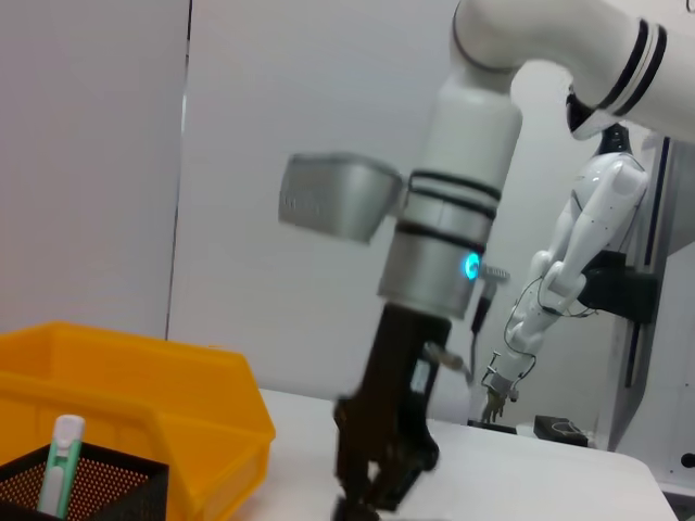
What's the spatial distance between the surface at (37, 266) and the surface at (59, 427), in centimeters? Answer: Somewhere around 31.1 centimeters.
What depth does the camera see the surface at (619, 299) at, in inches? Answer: Somewhere near 73.7 inches.
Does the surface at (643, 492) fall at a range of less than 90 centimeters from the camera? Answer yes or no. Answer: Yes
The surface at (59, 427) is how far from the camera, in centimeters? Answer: Approximately 36.1 centimeters.
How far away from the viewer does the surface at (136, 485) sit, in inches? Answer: Roughly 14.1 inches from the viewpoint.
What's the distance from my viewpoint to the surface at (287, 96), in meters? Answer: It's 0.809 meters away.
